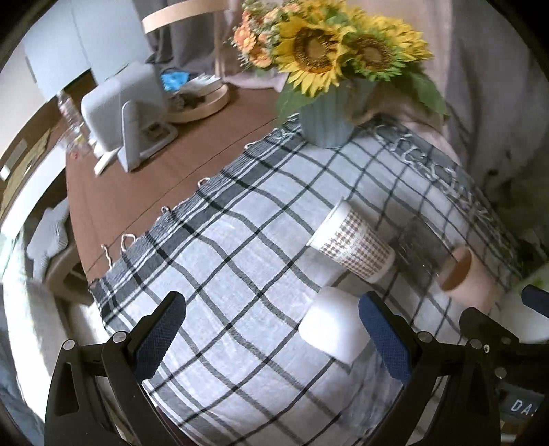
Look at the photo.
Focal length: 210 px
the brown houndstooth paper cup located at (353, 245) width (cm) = 5.5
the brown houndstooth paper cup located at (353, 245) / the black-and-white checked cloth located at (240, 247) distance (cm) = 14.0
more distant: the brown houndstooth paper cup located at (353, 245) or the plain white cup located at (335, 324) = brown houndstooth paper cup
